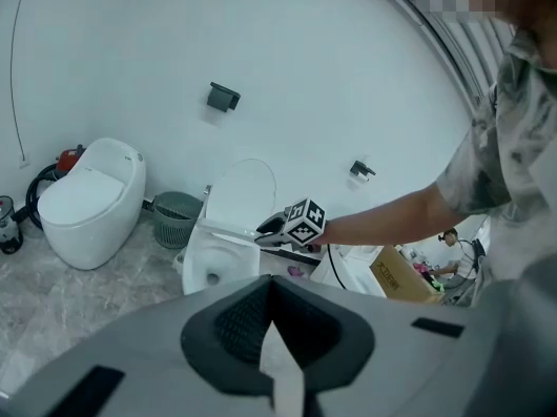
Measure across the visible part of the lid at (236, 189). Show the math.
Actual span ≈ 34.5 cm
Edges: (214, 184), (275, 200)
Apparent span = √((275 − 214)² + (200 − 184)²) = 63 px
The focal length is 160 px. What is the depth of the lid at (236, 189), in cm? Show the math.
Distance from the camera = focal length × actual span ÷ apparent span = 160 × 34.5 ÷ 63 = 87.6 cm
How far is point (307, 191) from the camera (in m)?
1.278
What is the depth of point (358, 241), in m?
0.342
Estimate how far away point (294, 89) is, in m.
0.943
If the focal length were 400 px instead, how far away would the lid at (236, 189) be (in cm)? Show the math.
Distance from the camera = focal length × actual span ÷ apparent span = 400 × 34.5 ÷ 63 = 219.0 cm
